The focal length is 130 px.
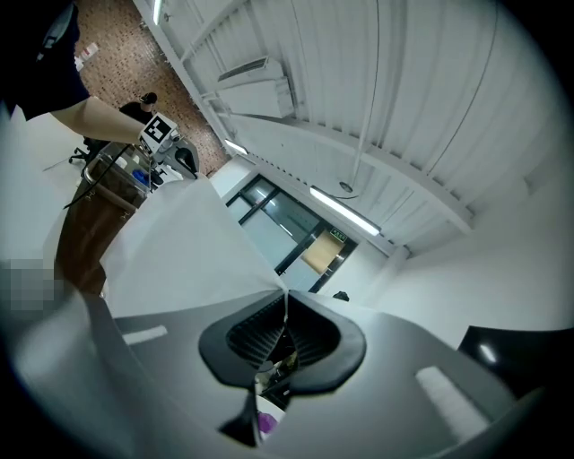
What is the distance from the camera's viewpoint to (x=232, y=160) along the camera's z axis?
14.358 feet

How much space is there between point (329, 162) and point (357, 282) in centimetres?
208.8

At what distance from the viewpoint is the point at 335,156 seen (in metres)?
1.781

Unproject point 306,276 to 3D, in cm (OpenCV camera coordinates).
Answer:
(37.3, 108.8, 271.1)

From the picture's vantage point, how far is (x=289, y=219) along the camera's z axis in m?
3.361

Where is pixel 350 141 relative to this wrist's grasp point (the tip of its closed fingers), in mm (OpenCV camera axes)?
(691, -977, 1182)

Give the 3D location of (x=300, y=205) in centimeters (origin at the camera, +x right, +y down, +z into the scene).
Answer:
(29.8, -48.3, 344.5)

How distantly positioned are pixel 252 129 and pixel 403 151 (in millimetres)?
3001

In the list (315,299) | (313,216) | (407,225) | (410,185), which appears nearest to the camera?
(315,299)

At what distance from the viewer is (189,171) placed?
1.016ft

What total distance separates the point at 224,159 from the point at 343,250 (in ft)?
15.613

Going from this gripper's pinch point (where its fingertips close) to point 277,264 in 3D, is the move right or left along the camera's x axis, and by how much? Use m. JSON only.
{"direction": "left", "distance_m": 0.233}

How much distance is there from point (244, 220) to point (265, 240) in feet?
2.966

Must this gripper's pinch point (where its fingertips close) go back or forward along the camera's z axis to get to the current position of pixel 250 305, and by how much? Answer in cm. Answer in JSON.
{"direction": "back", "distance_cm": 2.6}

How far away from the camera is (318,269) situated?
272.0cm

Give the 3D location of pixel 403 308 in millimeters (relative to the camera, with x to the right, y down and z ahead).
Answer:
(1244, 916, 1065)

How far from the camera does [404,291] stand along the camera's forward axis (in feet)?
4.147

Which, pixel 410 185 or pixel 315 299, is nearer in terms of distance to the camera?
pixel 315 299

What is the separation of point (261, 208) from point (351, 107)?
3061 millimetres

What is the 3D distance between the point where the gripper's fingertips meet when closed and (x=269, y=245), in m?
3.124

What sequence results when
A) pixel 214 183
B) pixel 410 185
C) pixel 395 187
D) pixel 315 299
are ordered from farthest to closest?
pixel 214 183 > pixel 395 187 > pixel 410 185 > pixel 315 299

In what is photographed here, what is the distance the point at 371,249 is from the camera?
2.317m

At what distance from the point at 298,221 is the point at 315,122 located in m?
2.169

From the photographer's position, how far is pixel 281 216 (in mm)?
3447

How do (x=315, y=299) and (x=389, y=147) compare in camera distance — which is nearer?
(x=315, y=299)

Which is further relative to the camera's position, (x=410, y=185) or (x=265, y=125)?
(x=265, y=125)

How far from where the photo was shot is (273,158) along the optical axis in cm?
326.7
